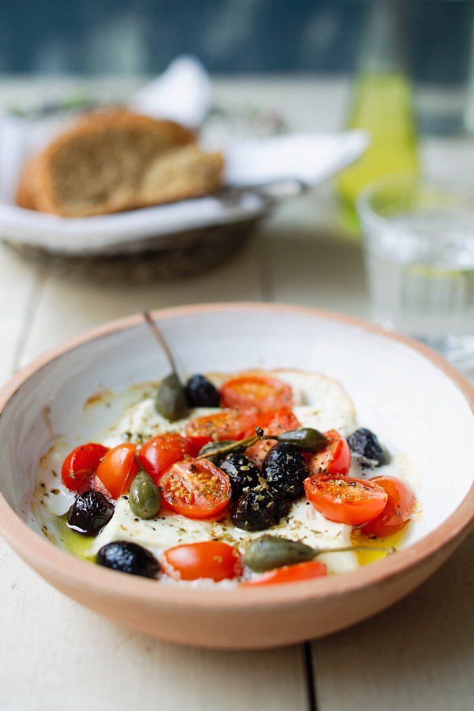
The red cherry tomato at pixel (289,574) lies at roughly 45.1 cm from the camera.
